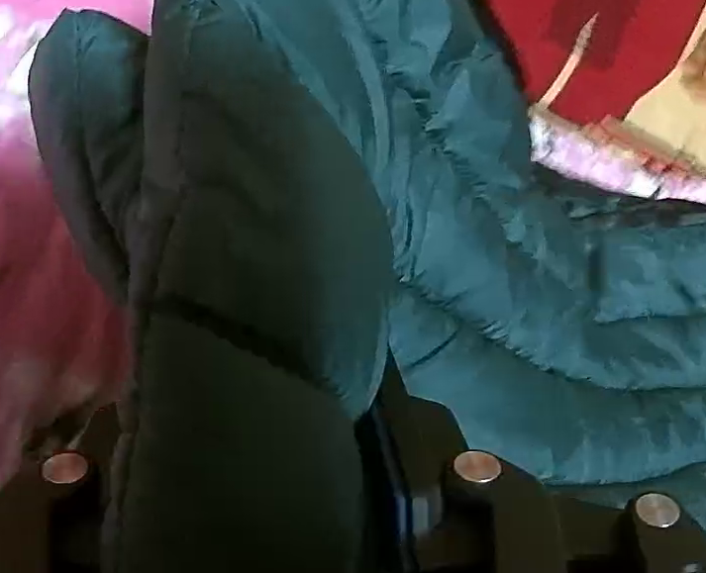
Looking through the camera, the spot at pixel (100,315) is about 214 millimeters away.
The Euclidean distance from the spot at pixel (73,476) to the spot at pixel (249,103) measures 60 millimeters.
The distance from the camera to the spot at pixel (249,103) is 87 millimeters.
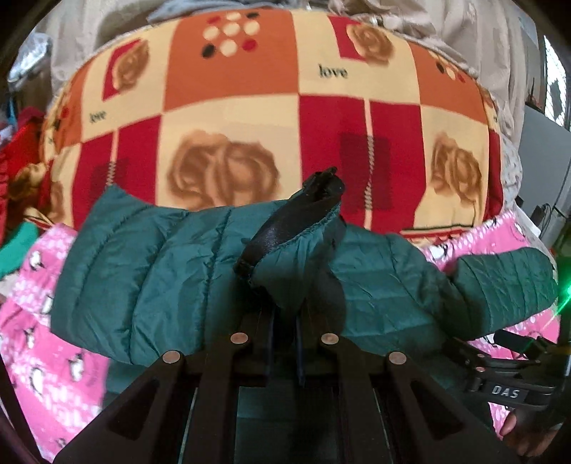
Looking through the camera, the spot at pixel (367,218) is about 377 millimeters away.
The Euclidean distance from the spot at pixel (367,218) to the spot at pixel (438,215) measures 183 millimeters.
The distance from the camera to the spot at pixel (187,125) is 326 millimeters.
